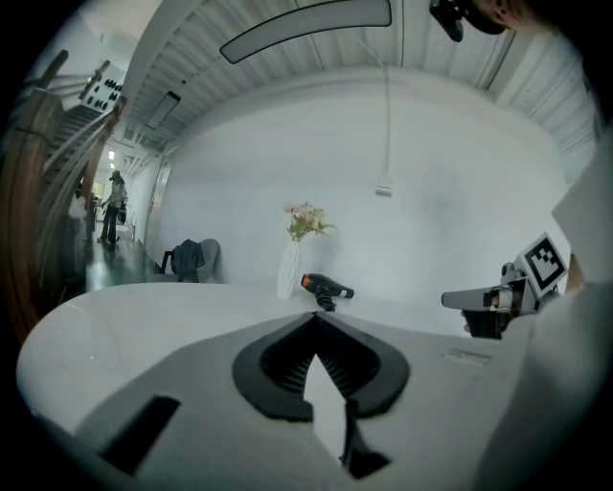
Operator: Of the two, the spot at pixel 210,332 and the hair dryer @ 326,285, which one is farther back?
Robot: the hair dryer @ 326,285
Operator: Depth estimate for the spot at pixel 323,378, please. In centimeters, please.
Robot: 20.4cm
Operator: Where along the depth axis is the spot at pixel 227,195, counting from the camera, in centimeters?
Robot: 109.4cm
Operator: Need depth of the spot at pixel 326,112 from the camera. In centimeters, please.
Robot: 82.5cm
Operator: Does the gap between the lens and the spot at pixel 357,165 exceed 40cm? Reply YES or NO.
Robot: YES
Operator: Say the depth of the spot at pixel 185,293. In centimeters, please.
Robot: 34.7cm
